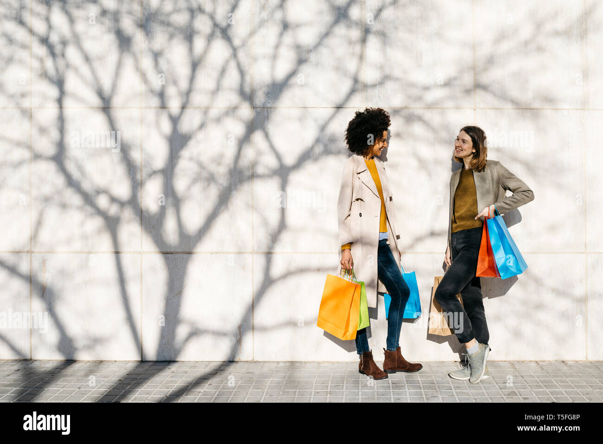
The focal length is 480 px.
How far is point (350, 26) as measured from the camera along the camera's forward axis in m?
5.29

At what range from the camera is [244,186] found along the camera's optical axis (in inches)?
209

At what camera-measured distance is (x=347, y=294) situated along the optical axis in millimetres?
4566

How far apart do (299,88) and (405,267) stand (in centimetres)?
229

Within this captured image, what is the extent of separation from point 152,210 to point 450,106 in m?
3.48

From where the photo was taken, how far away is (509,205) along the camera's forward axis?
4.57 m

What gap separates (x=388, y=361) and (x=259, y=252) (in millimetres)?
1784

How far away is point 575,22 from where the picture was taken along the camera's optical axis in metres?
5.23

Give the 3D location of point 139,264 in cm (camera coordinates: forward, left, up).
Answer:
(539, 181, -47)

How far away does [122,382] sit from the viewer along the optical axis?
4.68m

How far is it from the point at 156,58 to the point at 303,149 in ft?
6.37

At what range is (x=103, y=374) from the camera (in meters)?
4.94

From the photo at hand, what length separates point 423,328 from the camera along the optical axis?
17.3 feet

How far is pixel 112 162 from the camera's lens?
540cm

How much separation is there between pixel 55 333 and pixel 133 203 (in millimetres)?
1725

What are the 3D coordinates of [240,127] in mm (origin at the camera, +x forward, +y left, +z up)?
(5320, 675, 1050)

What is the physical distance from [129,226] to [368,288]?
274cm

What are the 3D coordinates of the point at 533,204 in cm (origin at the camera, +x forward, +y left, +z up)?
(524, -253, 19)
